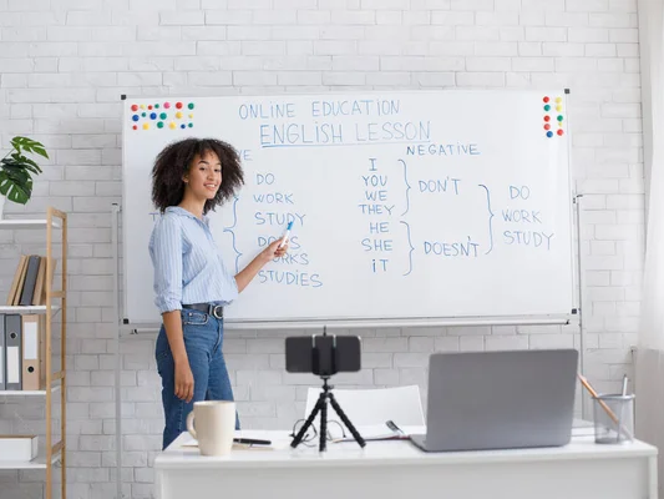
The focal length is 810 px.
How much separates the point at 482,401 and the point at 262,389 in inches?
81.5

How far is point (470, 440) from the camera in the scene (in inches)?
64.7

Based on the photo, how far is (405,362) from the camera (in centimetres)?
359

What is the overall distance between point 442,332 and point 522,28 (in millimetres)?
1414

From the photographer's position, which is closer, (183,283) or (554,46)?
(183,283)

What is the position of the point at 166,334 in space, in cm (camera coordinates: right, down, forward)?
(-57, 29, 278)

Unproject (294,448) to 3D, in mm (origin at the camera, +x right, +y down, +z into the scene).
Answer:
(-80, 426, 1736)

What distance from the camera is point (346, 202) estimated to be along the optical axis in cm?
339

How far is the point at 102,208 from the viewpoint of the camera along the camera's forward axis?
3559mm

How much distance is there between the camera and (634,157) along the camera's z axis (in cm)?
365

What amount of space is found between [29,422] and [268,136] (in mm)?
1632

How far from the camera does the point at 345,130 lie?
134 inches

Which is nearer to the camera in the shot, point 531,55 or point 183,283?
point 183,283

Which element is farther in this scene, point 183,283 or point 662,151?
point 662,151

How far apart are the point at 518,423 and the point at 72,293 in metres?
2.44

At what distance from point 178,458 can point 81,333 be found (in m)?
2.08

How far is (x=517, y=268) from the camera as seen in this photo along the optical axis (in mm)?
3393

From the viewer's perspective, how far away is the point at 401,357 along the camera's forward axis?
359cm

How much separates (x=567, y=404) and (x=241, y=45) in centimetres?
246

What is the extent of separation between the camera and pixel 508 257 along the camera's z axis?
11.1 feet

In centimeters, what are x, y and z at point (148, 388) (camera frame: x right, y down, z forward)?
(-80, 61, 355)
